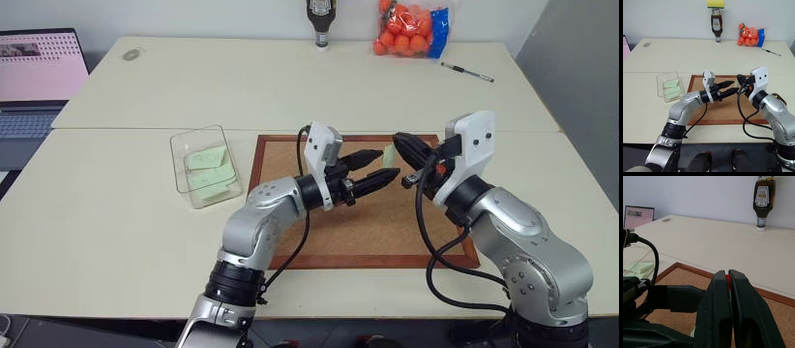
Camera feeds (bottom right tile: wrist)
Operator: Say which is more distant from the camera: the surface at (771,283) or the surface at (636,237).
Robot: the surface at (771,283)
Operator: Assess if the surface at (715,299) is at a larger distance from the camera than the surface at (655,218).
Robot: no
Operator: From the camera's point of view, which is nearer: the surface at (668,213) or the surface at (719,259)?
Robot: the surface at (719,259)
